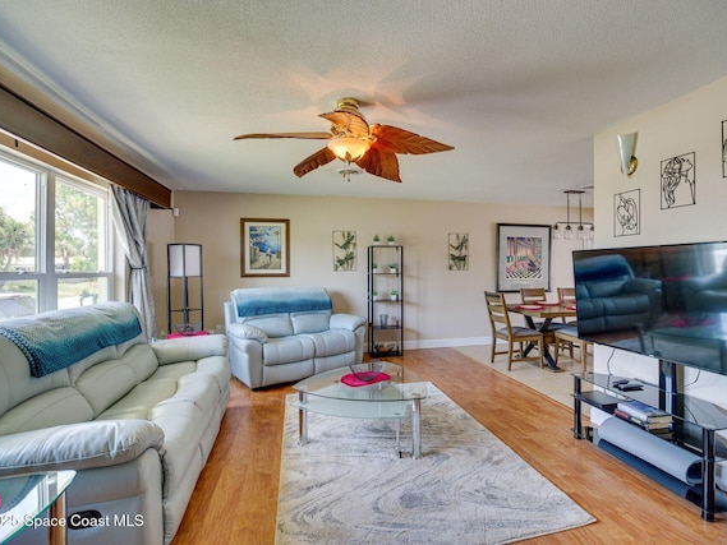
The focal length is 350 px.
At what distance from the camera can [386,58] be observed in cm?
173

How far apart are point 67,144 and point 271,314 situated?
2476 mm

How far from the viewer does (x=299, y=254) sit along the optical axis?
5096mm

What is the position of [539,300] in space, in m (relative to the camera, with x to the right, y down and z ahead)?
(2.73, 0.44, 5.29)

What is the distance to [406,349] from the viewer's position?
5.38 m

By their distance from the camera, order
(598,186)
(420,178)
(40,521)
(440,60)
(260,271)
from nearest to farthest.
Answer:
(40,521) < (440,60) < (598,186) < (420,178) < (260,271)

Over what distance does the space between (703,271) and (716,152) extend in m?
0.74

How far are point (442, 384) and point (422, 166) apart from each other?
230cm

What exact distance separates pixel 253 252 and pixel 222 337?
1.94m

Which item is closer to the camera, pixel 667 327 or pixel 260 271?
pixel 667 327

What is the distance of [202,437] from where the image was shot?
2159mm

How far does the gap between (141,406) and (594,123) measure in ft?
11.6

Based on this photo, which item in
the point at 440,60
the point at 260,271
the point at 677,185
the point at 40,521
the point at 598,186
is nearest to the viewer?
the point at 40,521

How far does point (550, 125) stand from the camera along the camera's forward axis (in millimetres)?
2518

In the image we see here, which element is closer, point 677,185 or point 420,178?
point 677,185

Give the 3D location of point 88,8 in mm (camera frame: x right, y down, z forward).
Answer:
(-1091, -1054, 1464)

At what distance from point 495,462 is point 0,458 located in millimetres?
2357

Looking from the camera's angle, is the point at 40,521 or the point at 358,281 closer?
the point at 40,521

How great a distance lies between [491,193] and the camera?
16.0ft

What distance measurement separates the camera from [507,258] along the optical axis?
5655 mm

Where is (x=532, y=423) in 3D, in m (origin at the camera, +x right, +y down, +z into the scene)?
(1.36, 1.21, 2.76)

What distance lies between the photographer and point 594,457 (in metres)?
2.23

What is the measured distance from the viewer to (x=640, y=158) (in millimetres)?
2350
